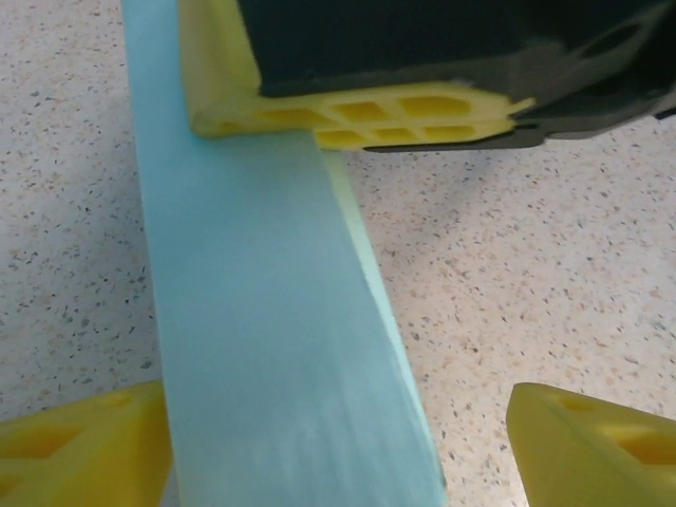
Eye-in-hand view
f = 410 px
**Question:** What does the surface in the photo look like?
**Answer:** Pale with small dark and brown speckles

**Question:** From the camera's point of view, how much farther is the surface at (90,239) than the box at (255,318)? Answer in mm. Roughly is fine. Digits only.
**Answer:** 127

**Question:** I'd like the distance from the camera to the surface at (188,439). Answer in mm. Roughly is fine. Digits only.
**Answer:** 66

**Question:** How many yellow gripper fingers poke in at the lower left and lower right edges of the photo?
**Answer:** There are two yellow fingers.

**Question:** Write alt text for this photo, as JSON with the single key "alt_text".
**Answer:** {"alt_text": "A long light blue bar on a speckled pale surface, with a black and yellow gripper at its far end and yellow fingers at the lower edges."}

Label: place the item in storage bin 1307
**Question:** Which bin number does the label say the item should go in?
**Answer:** Bin 1307

